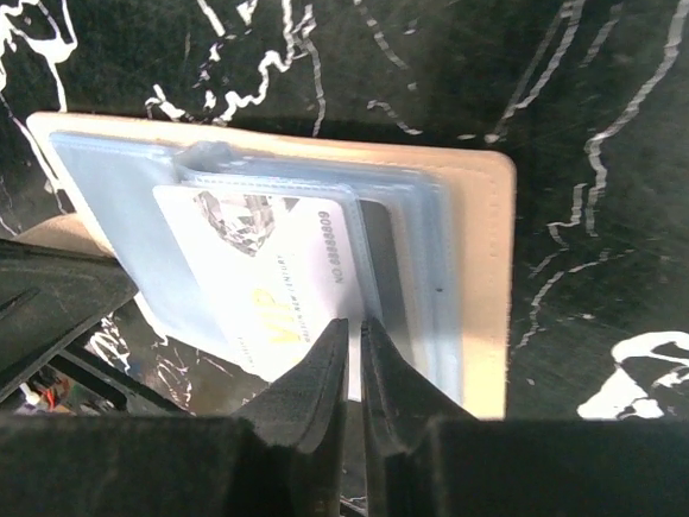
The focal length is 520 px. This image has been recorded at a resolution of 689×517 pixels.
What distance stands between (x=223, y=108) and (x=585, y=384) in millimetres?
125

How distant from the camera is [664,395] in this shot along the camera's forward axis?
0.131m

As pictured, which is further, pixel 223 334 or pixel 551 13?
pixel 223 334

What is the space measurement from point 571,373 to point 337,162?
0.287ft

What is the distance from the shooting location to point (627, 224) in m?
0.106

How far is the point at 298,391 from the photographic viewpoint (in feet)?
0.294

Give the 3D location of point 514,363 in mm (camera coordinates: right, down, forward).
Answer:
(50, 31, 149)

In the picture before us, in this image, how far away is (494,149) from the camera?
4.31 inches

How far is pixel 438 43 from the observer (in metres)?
0.101

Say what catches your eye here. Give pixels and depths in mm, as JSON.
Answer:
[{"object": "credit card", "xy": [264, 262], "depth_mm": 146}]

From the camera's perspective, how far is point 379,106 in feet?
0.380

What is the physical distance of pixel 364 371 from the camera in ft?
0.328

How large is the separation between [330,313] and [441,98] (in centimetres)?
6.9

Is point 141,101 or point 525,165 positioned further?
point 141,101

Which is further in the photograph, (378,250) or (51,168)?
(51,168)

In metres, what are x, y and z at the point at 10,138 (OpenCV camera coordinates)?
(-0.125, -0.045, 0.194)

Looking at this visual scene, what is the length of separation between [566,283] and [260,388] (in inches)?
6.05

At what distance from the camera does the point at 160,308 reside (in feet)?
0.694
